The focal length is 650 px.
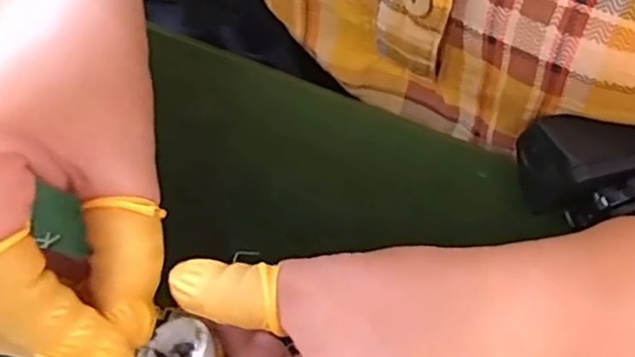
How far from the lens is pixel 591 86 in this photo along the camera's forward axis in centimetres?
18.8

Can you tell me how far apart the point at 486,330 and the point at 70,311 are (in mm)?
106

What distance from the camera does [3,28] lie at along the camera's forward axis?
19.6cm

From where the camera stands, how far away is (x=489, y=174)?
0.253m

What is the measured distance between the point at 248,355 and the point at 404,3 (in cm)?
12.5

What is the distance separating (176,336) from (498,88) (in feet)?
0.436

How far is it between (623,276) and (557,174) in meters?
0.050

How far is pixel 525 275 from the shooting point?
0.534 ft

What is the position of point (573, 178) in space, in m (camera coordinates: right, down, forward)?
(0.081, 0.000, 0.195)

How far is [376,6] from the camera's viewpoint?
0.220m

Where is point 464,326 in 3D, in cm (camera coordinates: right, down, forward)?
(3.8, 3.7, 15.8)

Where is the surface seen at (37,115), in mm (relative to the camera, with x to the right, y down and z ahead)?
(-69, -16, 174)

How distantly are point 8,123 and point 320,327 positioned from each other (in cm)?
9.2

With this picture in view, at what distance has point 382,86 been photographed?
26.9cm

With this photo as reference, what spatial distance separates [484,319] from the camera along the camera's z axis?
0.158 meters

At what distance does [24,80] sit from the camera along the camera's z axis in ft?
0.577

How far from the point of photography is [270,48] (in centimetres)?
36.5

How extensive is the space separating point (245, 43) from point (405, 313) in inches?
9.25
